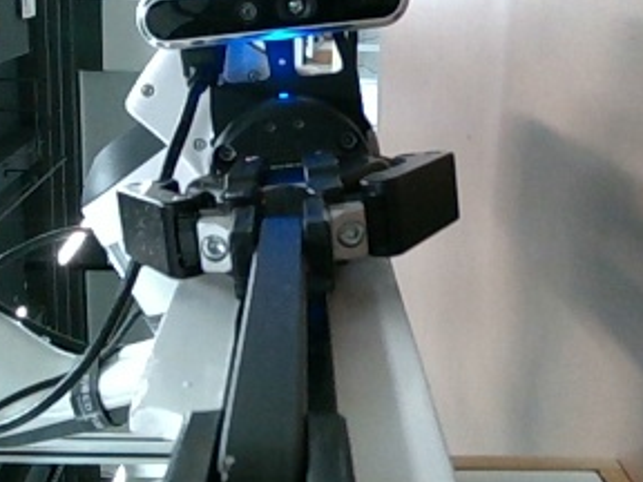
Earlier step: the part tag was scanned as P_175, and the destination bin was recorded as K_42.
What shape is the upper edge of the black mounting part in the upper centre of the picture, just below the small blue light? It is rounded, forming an arc.
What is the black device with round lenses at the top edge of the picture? A camera
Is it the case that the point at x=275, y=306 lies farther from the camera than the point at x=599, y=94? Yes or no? no
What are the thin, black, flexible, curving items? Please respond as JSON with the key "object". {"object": "cables"}
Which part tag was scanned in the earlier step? P_175
